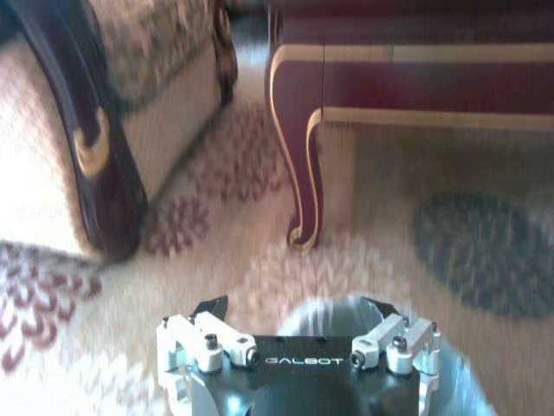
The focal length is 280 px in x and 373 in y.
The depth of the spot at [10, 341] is 65.9 cm.
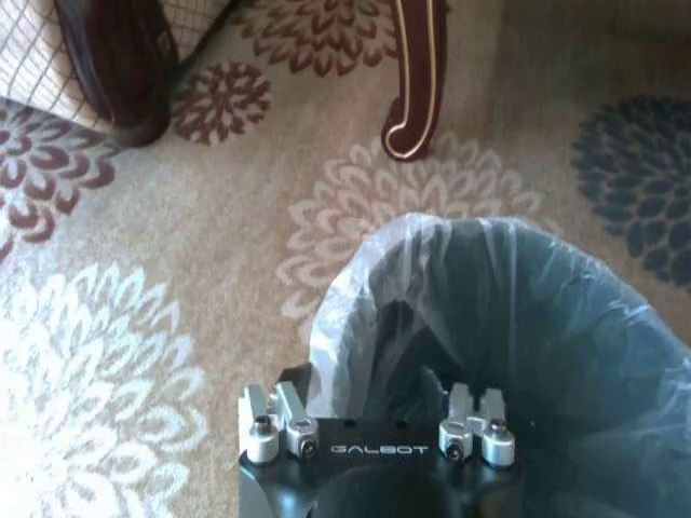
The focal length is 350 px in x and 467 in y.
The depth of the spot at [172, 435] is 48.3 cm.
